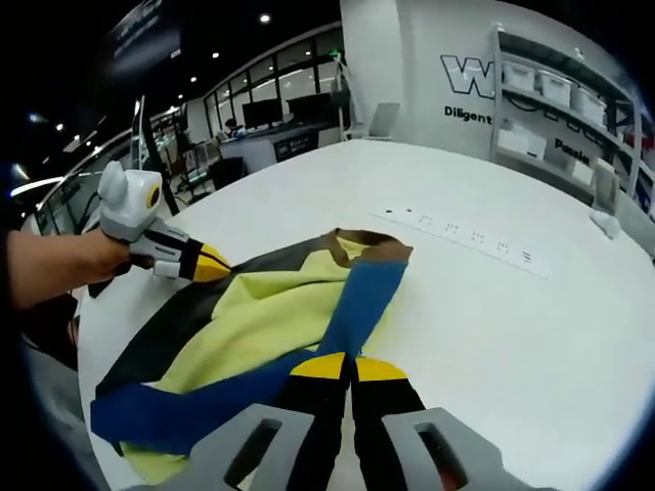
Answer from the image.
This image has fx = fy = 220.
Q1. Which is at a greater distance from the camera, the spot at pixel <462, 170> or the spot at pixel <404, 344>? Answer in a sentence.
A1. That would be the spot at pixel <462, 170>.

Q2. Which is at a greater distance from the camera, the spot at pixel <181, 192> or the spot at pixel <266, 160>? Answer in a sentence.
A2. That would be the spot at pixel <181, 192>.

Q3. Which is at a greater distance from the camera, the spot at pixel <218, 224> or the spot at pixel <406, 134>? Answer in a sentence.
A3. That would be the spot at pixel <406, 134>.

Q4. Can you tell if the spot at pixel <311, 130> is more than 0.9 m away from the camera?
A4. yes

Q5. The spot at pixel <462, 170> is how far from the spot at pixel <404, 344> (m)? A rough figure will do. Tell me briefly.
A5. Estimated: 0.5 m.

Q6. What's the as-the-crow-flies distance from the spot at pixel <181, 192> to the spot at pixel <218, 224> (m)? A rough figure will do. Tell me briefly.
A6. Estimated: 4.2 m.

